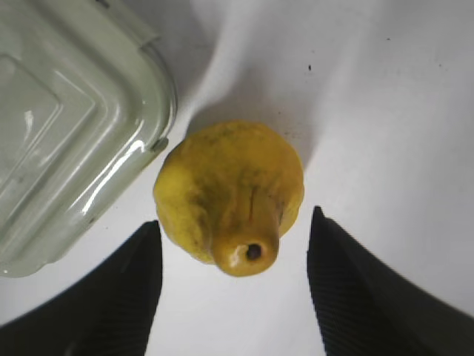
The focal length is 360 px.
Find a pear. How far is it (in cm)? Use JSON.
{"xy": [221, 193], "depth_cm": 14.3}
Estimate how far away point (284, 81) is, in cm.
18.8
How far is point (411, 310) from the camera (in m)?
0.070
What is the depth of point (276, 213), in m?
0.142
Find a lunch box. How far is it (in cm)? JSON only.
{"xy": [66, 126], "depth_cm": 14.4}
